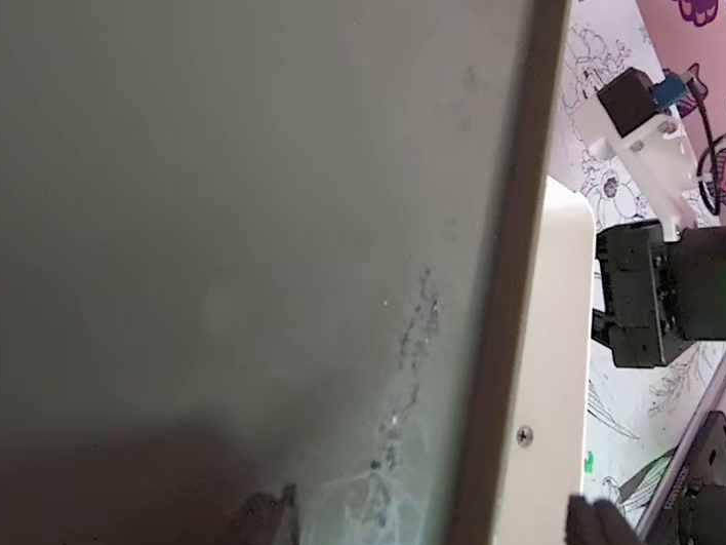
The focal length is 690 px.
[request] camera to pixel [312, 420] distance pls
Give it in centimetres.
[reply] 11.7 centimetres
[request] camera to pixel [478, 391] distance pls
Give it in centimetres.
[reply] 13.8 centimetres
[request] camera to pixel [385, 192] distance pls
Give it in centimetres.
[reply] 13.1 centimetres
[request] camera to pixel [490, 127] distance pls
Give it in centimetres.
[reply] 15.0 centimetres
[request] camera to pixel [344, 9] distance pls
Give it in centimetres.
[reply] 12.8 centimetres
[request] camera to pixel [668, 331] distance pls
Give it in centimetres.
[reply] 34.8 centimetres
